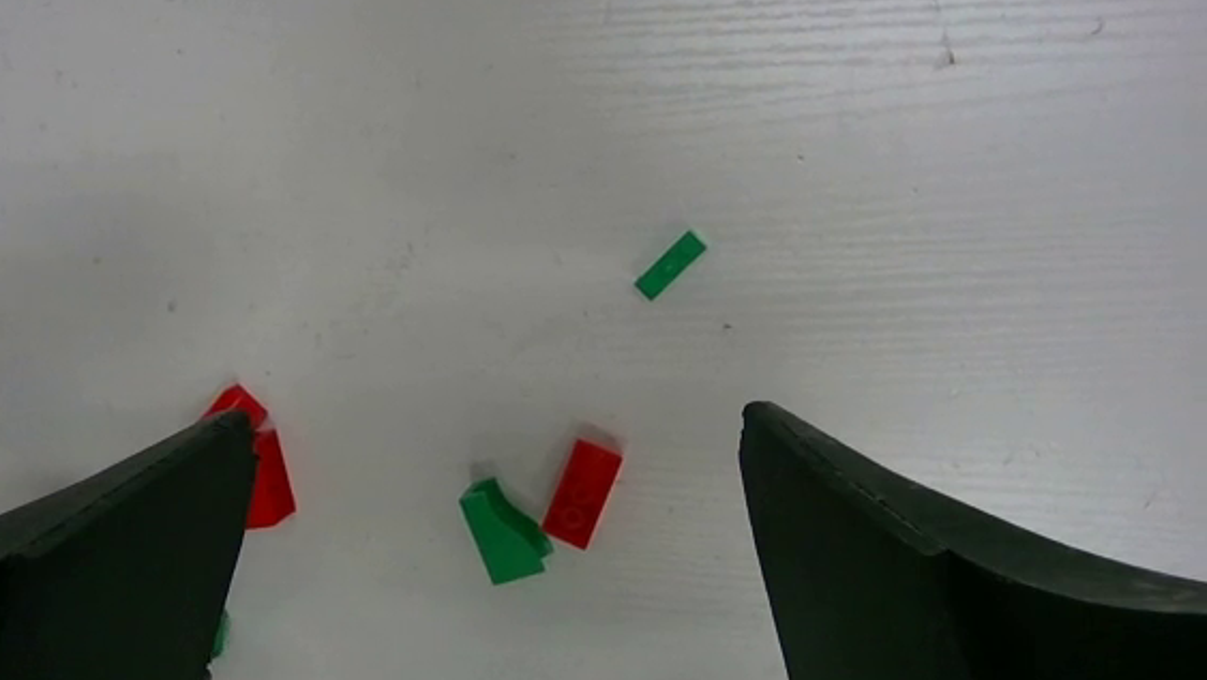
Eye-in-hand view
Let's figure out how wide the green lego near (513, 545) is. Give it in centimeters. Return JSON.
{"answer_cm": 1.8}

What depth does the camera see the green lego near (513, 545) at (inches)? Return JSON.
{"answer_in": 10.9}

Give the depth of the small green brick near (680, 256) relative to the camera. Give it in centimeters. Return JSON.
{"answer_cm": 26.0}

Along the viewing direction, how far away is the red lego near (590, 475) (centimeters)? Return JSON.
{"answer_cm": 27.1}

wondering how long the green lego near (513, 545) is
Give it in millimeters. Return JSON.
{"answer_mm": 34}

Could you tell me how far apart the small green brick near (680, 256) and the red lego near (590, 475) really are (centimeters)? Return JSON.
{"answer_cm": 7.5}

